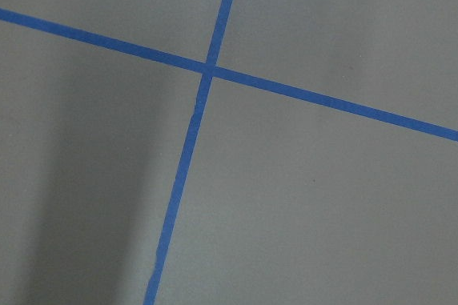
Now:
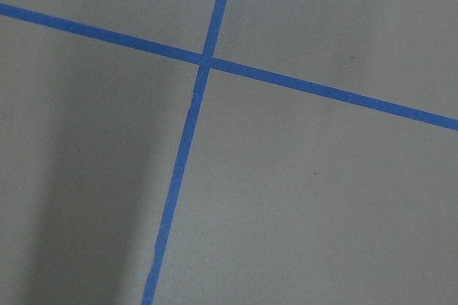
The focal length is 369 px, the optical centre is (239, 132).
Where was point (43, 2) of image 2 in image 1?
[51, 10]
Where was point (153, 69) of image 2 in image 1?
[157, 77]
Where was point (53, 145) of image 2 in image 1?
[58, 150]
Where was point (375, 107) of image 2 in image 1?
[373, 116]
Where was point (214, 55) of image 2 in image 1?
[217, 64]
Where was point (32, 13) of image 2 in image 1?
[40, 21]
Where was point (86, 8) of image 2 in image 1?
[93, 17]
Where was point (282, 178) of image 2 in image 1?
[282, 185]
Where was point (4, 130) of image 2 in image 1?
[10, 135]
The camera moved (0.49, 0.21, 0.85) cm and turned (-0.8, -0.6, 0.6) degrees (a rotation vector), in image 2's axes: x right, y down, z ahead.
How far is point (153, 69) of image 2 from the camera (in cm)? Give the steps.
In image 1: (157, 77)
Lens distortion: small
Without the rotation = (157, 77) rotated by (0.8, 0.6, -0.6) degrees = (160, 73)
Disparity in x = 160 - 153 = 7 px, too small to triangulate
Depth: about 34.1 cm
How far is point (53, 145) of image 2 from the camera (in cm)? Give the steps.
In image 1: (58, 150)
Lens distortion: small
Without the rotation = (58, 150) rotated by (0.8, 0.6, -0.6) degrees = (63, 147)
Disparity in x = 63 - 53 = 10 px
Pixels from centre = 63 - 239 = -176 px
Depth = (focal length * move right - pixels from centre * move ahead) / disparity = (369 * 0.49 - (-176) * 0.85) / 10 = (180.81 - (-149.6)) / 10 = 330.41 / 10 = 33.0 cm
